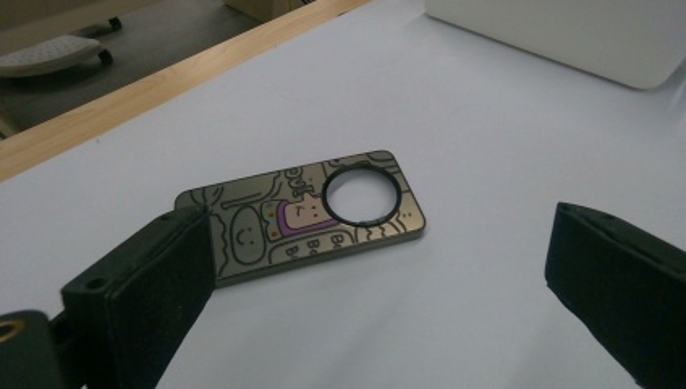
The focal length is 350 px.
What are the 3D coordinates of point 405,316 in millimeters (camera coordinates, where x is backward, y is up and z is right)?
(-202, -70, 36)

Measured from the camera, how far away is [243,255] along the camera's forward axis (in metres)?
0.218

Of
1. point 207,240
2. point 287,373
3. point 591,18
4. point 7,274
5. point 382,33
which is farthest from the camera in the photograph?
point 382,33

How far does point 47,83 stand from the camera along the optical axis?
147.2 cm

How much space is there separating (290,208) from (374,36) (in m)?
0.269

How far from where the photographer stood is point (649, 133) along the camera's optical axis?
0.957 ft

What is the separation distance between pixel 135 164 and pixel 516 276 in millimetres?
297

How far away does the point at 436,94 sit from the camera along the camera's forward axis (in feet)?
1.102

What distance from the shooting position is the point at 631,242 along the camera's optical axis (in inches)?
2.76

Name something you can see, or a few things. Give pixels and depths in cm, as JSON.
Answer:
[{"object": "flat patterned plate", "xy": [303, 216], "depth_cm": 23.5}]

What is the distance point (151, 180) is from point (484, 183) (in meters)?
0.258

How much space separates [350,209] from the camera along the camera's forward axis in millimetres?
252

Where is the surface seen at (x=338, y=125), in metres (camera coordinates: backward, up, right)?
(-0.312, 0.061, -0.004)

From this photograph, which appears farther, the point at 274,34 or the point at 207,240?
the point at 274,34

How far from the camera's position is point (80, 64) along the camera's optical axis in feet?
5.115

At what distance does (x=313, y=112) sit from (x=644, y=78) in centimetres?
30.4

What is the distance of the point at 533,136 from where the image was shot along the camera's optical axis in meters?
0.295

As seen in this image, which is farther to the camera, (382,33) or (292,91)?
(382,33)
